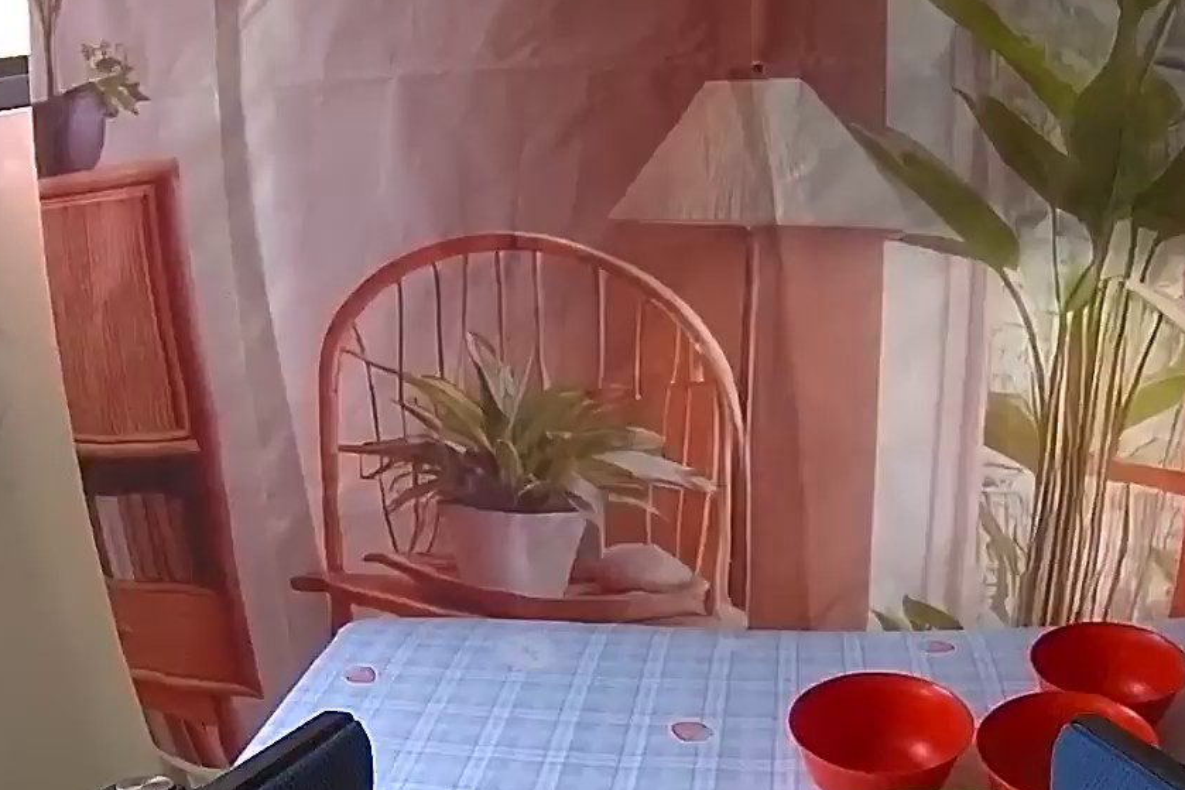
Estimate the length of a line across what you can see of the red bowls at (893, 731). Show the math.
Actual size ≈ 11.3 cm
Edge pixels: (793, 745), (977, 721)
Size in the image = sqrt((977 - 793)^2 + (745 - 721)^2) = 186 px
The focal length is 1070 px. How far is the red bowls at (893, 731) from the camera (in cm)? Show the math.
Depth = focal length * actual size / size in the image = 1070 * 11.3 / 186 = 65.0 cm
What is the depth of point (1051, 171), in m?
0.758
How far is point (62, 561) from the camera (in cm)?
108.9
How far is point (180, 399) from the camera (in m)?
0.921
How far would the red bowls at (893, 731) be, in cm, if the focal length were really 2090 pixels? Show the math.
Depth = focal length * actual size / size in the image = 2090 * 11.3 / 186 = 127.0 cm
